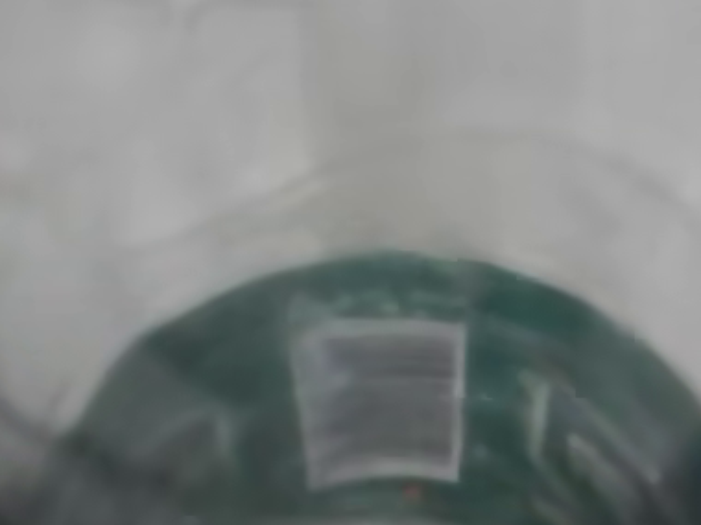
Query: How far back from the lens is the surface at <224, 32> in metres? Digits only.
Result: 0.314
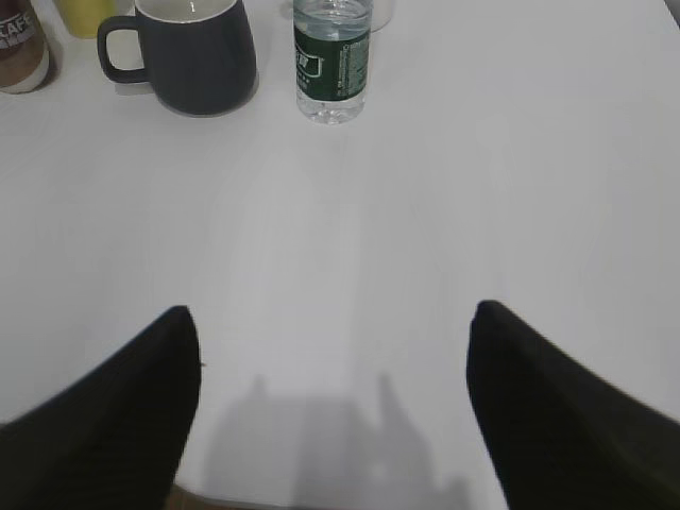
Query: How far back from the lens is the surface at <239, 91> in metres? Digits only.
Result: 0.420
